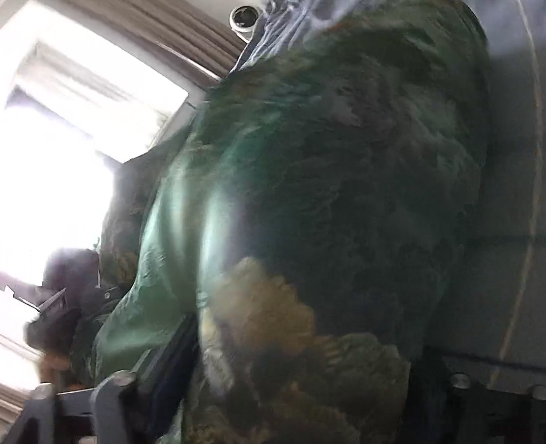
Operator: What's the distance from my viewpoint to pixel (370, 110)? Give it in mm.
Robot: 90 millimetres
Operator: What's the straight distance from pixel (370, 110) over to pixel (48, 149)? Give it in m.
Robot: 3.029 metres
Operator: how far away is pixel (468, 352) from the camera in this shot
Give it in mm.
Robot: 118 millimetres
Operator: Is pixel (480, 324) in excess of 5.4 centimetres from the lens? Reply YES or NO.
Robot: YES
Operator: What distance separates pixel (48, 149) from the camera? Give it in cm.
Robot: 216.7 centimetres
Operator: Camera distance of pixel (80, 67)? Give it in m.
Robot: 2.023 metres
